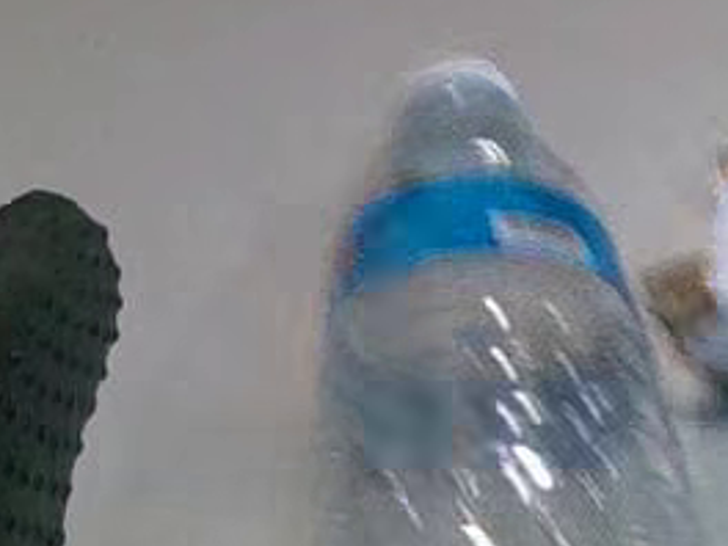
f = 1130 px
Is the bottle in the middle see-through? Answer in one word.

Yes

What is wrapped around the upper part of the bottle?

A blue label

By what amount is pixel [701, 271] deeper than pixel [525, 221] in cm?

4.1 centimetres

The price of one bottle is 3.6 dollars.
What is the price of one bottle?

One bottle costs 3.6 dollars.

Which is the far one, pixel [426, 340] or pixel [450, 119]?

pixel [450, 119]

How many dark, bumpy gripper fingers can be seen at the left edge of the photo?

One

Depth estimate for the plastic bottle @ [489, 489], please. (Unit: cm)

14.9 centimetres

